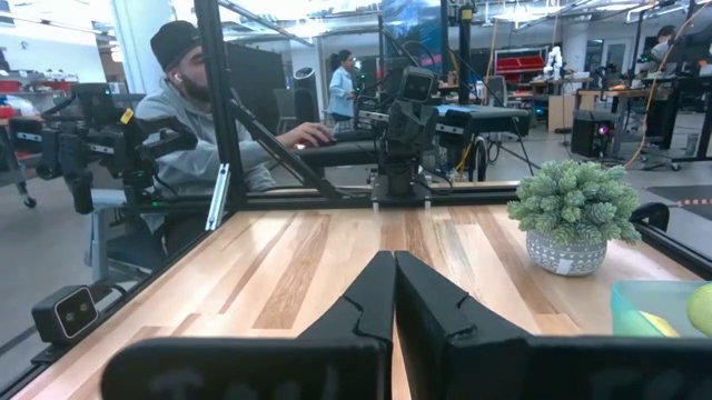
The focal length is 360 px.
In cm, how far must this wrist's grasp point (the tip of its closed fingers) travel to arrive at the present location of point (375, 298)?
3.7

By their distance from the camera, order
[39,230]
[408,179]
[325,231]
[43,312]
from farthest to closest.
[39,230] > [408,179] > [325,231] > [43,312]

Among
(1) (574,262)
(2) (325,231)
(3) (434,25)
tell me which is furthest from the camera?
(3) (434,25)

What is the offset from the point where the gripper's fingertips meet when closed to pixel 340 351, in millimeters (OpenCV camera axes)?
(-12, -4, -74)

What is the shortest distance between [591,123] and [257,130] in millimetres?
4408

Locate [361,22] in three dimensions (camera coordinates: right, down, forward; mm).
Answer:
(34, -1989, 3979)

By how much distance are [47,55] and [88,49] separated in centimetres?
40.9

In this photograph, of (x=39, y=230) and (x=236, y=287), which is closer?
(x=236, y=287)

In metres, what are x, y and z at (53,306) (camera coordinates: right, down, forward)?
(-0.312, 0.106, 0.367)

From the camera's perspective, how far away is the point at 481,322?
2.51 inches

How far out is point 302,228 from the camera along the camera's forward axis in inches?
26.73

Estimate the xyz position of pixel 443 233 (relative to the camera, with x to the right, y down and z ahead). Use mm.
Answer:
(144, 52, 612)

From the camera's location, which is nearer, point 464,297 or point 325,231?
point 464,297

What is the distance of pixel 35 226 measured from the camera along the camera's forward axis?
10.768 ft

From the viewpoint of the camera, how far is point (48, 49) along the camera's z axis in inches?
158.57

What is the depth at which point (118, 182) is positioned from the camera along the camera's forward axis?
2.755ft

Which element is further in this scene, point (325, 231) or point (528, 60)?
point (528, 60)

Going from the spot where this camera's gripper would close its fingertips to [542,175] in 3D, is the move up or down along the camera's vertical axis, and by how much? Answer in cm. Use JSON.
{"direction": "up", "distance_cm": 5.4}

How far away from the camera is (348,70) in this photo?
371.5cm

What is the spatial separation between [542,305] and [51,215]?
14.904ft

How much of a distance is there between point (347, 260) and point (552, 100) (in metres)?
4.780

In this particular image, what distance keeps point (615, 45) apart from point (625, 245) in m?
5.099

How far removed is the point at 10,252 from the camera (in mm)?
2741

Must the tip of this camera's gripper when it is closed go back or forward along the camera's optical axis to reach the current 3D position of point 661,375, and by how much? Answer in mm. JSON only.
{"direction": "back", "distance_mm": 73}

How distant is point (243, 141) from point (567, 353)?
832 millimetres

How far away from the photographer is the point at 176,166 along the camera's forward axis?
89.5 cm

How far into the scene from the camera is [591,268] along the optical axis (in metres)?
0.451
